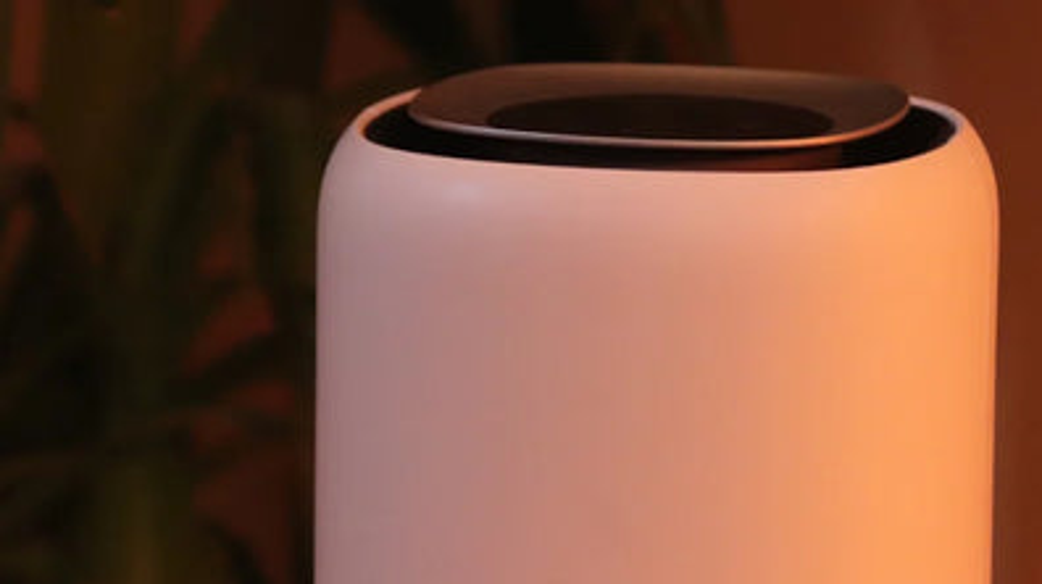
Lengthwise, the black top panel at column 661, row 117 comes in at around 12.4 cm.
A straight line from the white plastic housing at column 653, row 514 to the black top panel at column 661, row 117 would be 9.2 cm long.
